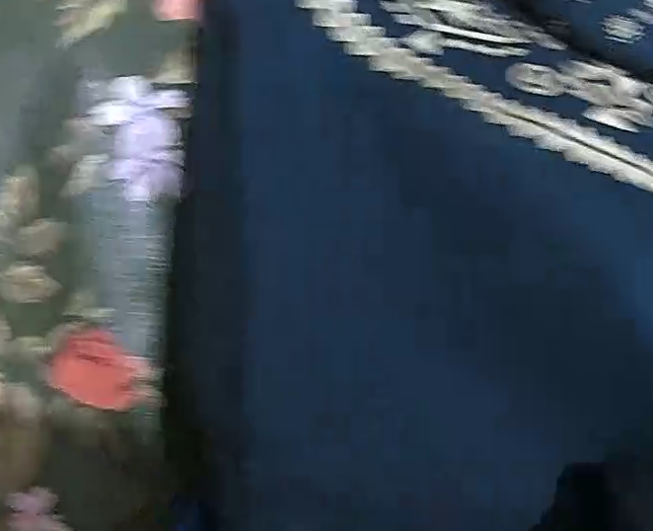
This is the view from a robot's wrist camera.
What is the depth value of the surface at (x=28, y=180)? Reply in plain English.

I'd say 12.3 centimetres.

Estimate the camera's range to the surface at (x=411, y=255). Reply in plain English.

Roughly 11.2 centimetres.

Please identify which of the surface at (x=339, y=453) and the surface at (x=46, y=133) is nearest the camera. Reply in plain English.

Looks like the surface at (x=339, y=453).

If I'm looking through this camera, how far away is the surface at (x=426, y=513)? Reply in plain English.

Depth: 9.6 centimetres.

